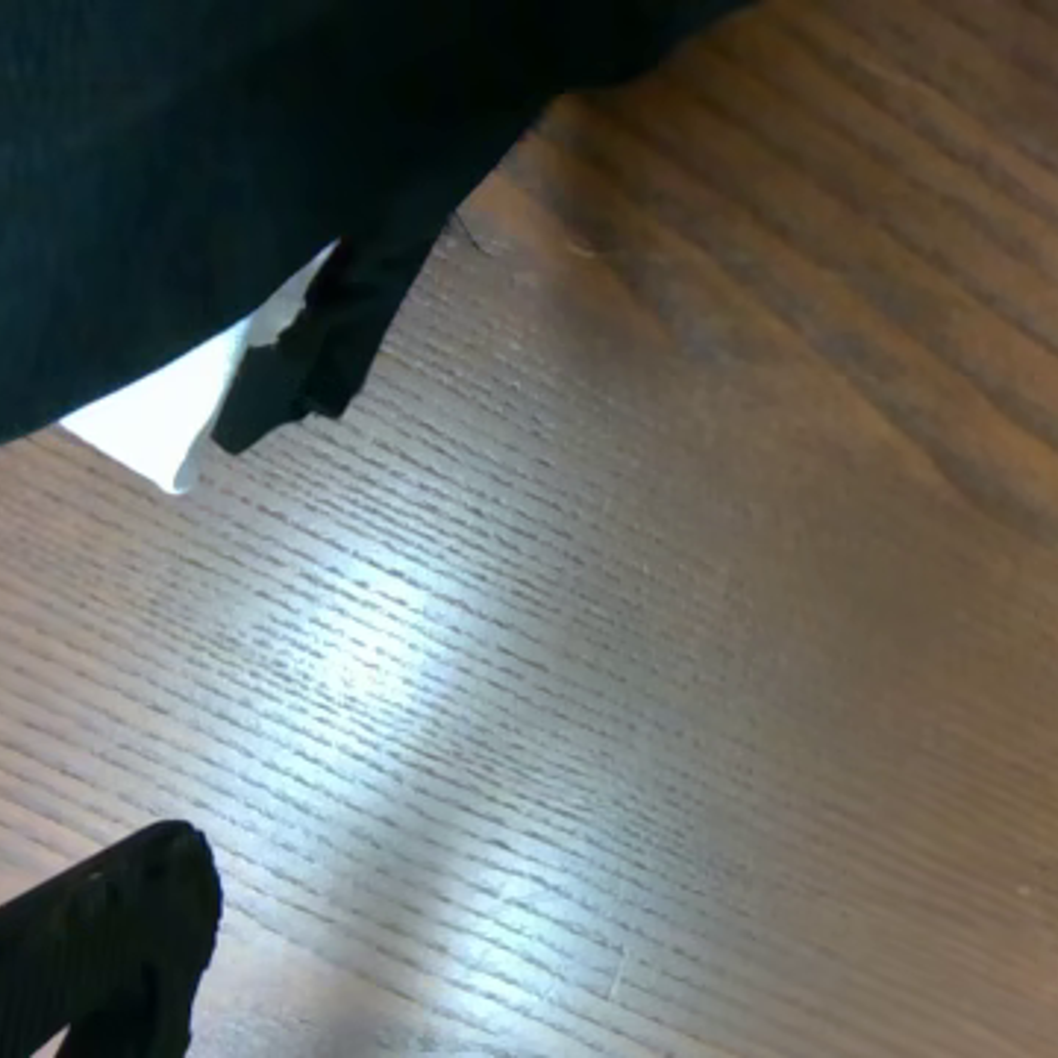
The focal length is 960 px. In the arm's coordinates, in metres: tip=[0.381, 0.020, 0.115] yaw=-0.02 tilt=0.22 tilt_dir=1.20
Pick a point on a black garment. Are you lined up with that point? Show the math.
Black garment: pixel (33, 177)
Spot straight below the gripper: (619, 541)
Gap right in the image ~ -0.064 m
Gap up in the image ~ 0.068 m
Image right, in the arm's axes = (cos(yaw), sin(yaw)) = (cos(-0.02), sin(-0.02)) = (1.000, -0.020)
Image up, in the arm's axes = (-sin(yaw), cos(yaw)) = (0.020, 1.000)
Move = gap right * image right + gap up * image up = -0.064 * (1.000, -0.020) + 0.068 * (0.020, 1.000) = (-0.063, 0.069) m
New position = tip + move = (0.381, 0.020) + (-0.063, 0.069) = (0.318, 0.089) m
Length of the move = sqrt((-0.063)**2 + 0.069**2) = 0.093 m
Lined up (within 0.02 m)? 0.093 >= 0.02, so no
